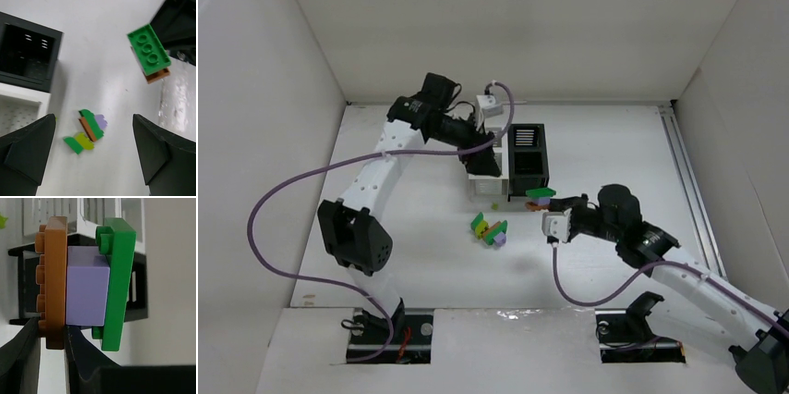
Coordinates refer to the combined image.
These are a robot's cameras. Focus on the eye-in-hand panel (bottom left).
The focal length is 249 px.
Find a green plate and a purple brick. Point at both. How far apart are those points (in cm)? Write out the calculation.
Green plate: at (117, 283), depth ≈ 11.4 cm
Purple brick: at (87, 289), depth ≈ 11.5 cm
Offset in the image plane ≈ 1.4 cm
Depth offset = 11.5 - 11.4 = 0.1 cm
Distance = sqrt(offset in the image plane^2 + depth offset^2) = sqrt(1.4^2 + 0.1^2) = 1.4 cm
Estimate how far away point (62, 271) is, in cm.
11.1
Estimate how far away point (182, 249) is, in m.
0.590
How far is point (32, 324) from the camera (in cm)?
12.6
